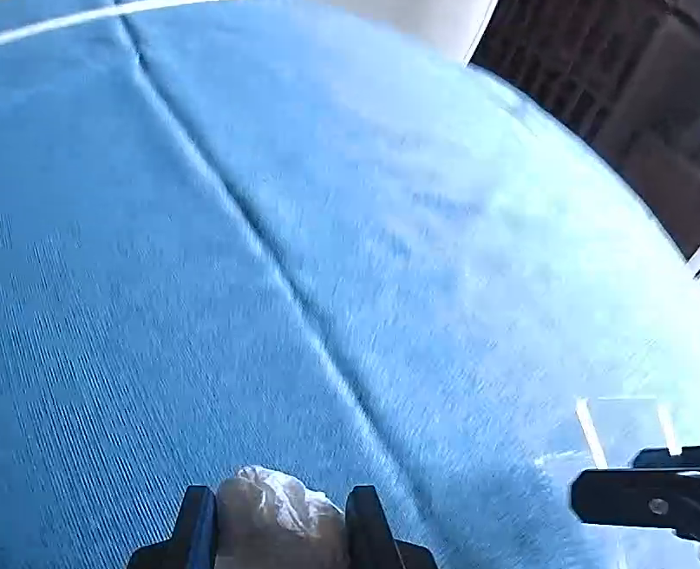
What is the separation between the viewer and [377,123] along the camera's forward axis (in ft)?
1.344

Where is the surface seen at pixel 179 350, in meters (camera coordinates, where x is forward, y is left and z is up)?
(0.204, 0.068, -0.026)

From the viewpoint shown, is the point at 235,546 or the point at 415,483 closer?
the point at 235,546

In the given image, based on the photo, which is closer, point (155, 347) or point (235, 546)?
point (235, 546)

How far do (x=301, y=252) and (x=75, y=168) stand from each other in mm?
138

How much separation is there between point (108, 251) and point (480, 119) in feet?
1.268

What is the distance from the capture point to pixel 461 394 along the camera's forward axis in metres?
0.236

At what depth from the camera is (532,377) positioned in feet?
0.854

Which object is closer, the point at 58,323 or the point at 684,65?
the point at 58,323

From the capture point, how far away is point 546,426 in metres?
0.240

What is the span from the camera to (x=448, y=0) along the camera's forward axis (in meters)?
0.774

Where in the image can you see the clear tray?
[598,559]

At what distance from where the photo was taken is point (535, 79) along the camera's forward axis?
1987 mm

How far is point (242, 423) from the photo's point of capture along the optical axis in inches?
7.50

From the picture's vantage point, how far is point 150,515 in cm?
15.4

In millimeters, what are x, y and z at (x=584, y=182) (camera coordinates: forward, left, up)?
(480, -229, 105)

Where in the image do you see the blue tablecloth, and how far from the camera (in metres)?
(68, 309), 0.201 metres

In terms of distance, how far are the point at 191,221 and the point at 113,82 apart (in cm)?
17.8
